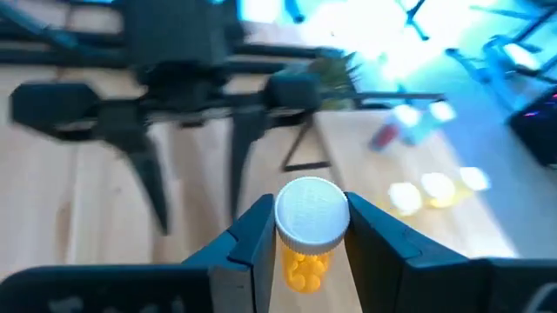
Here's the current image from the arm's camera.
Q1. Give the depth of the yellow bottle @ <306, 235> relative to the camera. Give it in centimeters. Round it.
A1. 9

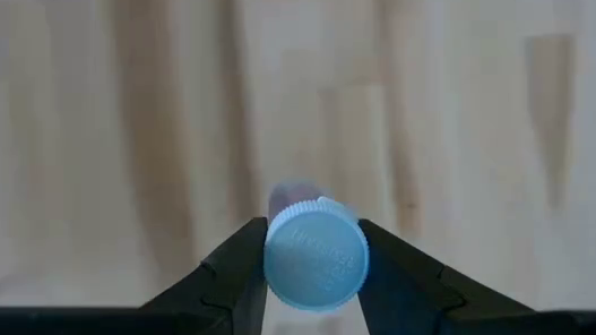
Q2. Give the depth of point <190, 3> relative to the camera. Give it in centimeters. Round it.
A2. 24

